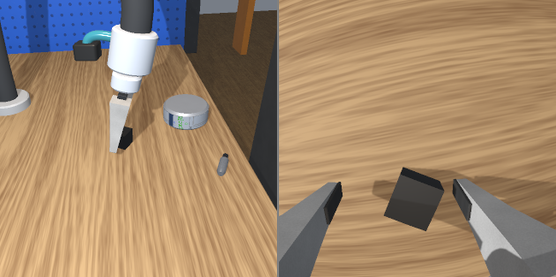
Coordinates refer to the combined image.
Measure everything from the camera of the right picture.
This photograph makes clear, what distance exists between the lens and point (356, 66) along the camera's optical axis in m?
0.149

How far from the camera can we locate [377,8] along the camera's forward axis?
148mm

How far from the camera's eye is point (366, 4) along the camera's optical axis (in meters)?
0.148

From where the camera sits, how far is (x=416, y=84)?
0.150m

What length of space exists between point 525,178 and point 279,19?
0.811 ft

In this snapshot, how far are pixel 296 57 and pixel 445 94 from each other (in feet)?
0.400

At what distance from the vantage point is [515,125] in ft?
0.496

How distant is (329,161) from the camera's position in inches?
5.95

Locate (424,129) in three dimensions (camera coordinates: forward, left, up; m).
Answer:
(0.151, -0.005, 0.006)

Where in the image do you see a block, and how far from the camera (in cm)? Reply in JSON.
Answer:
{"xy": [414, 199], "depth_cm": 12.4}

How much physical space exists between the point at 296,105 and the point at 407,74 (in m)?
0.089

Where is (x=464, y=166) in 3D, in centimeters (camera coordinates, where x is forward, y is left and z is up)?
(15.2, -3.4, -2.0)

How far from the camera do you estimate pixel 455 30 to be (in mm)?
149

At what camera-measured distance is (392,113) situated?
0.150m
